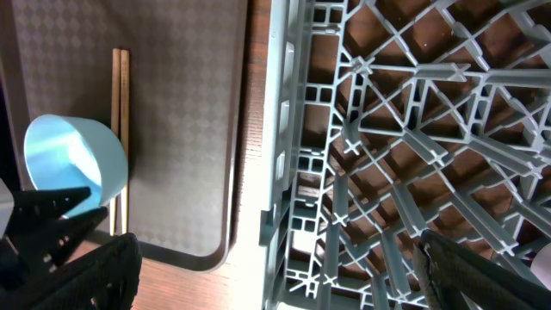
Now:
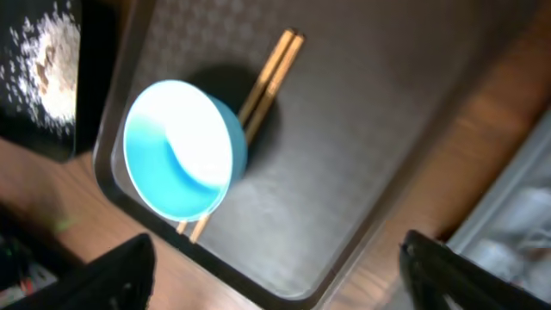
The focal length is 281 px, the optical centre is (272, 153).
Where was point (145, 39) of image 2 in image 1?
[25, 92]
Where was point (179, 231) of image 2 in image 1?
[113, 234]
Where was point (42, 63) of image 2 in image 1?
out of view
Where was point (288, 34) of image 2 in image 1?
[116, 50]
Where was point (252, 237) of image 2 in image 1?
[162, 217]
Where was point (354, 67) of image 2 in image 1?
[169, 59]
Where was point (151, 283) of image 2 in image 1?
on the gripper
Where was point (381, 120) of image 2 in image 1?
[204, 91]
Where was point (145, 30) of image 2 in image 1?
[22, 85]
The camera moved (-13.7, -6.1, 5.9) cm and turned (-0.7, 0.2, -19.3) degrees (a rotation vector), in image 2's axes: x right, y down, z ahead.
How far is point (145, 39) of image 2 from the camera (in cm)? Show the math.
In image 1: (25, 92)
Lens distortion: small
With the camera's turn undone = (25, 92) rotated by (0.7, -0.2, 19.3) degrees = (57, 9)
Shift in x = 57 - 145 = -88 px
Pixels from centre = 57 - 272 = -215 px
Depth = (focal length * move right - pixels from centre * move ahead) / shift = (281 * (-13.7) - (-215) * 5.9) / (-88) = (-3849.7 - (-1268.5)) / (-88) = -2581.2 / (-88) = 29.3 cm
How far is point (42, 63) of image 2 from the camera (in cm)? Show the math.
In image 1: out of view, so can't triangulate
Depth ~ 33.4 cm
